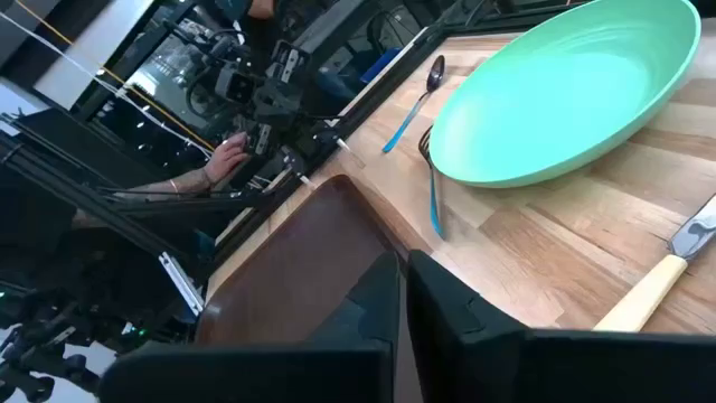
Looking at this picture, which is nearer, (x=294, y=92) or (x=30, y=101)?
(x=294, y=92)

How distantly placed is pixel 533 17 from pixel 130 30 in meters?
2.531

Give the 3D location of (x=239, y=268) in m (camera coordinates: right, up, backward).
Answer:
(-0.228, -0.121, -0.666)

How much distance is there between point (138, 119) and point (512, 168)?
262.6cm

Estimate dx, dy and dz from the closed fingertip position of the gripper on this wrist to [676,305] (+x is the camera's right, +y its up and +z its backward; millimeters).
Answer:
(166, -40, -94)

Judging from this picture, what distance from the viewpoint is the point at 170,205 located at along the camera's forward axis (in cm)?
71.6

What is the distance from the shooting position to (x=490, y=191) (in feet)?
1.202

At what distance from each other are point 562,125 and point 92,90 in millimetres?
2755

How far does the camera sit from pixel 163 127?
2.390 meters

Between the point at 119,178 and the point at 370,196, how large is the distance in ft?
5.873

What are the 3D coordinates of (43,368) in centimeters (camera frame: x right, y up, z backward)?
(-57.4, -29.8, -64.3)

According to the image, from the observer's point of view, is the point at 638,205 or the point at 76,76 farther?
the point at 76,76

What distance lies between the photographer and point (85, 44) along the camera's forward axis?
218.9cm

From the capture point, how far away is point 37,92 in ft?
7.175

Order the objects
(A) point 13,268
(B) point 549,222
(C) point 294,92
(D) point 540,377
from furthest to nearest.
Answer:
(A) point 13,268 > (C) point 294,92 > (B) point 549,222 > (D) point 540,377

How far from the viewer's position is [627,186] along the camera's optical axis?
0.271m

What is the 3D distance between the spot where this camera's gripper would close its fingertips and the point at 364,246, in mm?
344

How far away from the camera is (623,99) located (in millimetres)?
325

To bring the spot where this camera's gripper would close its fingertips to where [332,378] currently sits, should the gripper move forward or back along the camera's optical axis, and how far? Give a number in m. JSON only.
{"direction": "back", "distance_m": 0.075}

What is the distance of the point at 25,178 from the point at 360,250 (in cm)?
63.6

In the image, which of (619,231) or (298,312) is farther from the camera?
(298,312)

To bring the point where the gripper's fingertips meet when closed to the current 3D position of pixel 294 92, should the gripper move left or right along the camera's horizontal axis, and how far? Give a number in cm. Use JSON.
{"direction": "left", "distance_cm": 11.9}

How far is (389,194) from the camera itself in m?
0.499

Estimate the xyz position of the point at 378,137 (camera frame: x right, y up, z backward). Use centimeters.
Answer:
(2.7, 11.7, -65.6)

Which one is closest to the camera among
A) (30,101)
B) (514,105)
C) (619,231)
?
(619,231)

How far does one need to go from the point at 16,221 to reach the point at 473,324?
94.4cm

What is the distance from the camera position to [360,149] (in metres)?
0.675
